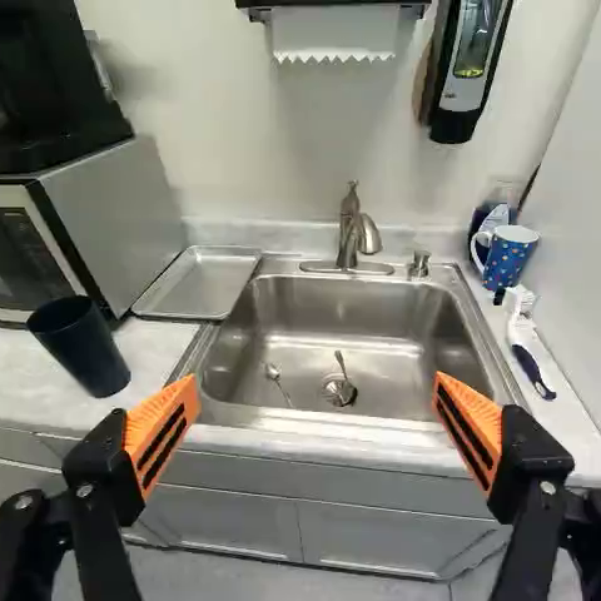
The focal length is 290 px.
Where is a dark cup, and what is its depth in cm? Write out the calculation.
Position in the image: (103, 376)
Endpoints: (49, 303), (125, 386)
Apparent span = √((125 − 49)² + (386 − 303)²) = 113 px
Actual span ≈ 16.9 cm
Distance from the camera = focal length × actual span ÷ apparent span = 290 × 16.9 ÷ 113 = 43.4 cm
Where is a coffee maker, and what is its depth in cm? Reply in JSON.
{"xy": [5, 94], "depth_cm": 45.9}
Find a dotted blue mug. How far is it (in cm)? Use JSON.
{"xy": [511, 243], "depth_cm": 60.7}
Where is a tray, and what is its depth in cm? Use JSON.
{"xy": [199, 287], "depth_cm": 73.2}
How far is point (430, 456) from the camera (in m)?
0.412
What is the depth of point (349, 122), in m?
0.658
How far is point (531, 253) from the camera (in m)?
0.622
